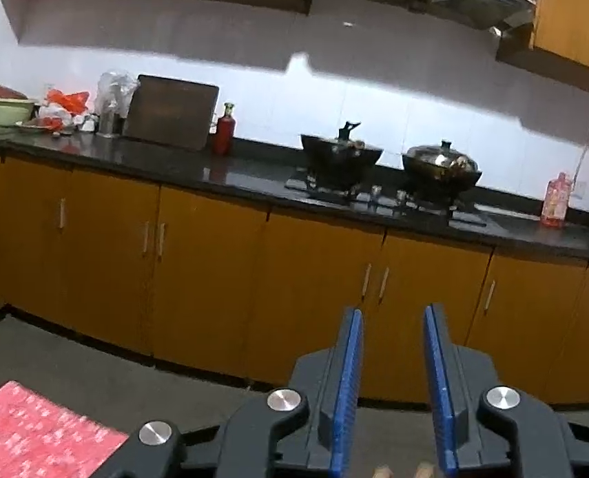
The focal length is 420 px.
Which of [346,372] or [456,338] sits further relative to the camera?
[456,338]

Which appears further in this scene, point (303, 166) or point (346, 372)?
point (303, 166)

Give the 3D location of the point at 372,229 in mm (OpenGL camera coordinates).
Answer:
(248, 32, -1344)

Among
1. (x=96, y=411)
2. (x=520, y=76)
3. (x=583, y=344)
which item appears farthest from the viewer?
(x=520, y=76)

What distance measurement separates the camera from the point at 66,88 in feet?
6.21

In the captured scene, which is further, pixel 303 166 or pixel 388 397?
pixel 303 166

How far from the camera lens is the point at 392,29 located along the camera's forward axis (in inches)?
66.85

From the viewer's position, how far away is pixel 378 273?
1379 mm

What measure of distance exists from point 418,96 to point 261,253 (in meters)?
1.01

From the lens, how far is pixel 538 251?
1317 mm

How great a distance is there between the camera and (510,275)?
53.05 inches

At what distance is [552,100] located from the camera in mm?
1692

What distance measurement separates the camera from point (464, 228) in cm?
133.5

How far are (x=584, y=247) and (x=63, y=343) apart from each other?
2.11 metres

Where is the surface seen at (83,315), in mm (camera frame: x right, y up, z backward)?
(-863, -310, -1541)

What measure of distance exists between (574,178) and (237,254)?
165.1 centimetres

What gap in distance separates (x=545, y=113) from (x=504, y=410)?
6.883 ft

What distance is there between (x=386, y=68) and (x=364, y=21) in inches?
9.54

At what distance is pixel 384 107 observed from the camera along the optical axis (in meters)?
1.79

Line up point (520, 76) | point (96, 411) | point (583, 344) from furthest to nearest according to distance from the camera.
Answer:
point (520, 76)
point (583, 344)
point (96, 411)

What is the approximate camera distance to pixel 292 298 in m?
1.43

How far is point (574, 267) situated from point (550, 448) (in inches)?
62.85

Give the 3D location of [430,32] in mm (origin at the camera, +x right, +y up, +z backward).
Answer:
(581, 936, -1682)
